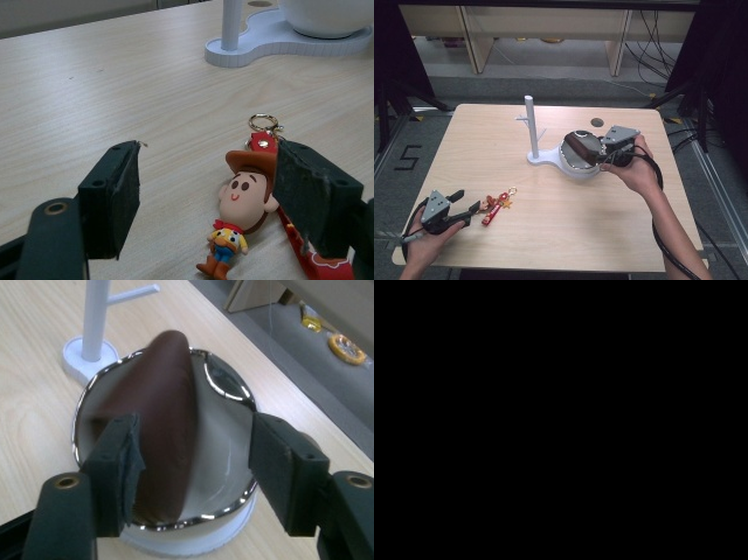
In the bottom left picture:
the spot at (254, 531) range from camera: 26 cm
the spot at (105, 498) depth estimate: 7 cm
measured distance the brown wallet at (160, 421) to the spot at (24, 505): 14 cm
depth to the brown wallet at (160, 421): 14 cm
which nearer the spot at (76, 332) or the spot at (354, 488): the spot at (354, 488)
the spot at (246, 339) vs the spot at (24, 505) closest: the spot at (24, 505)
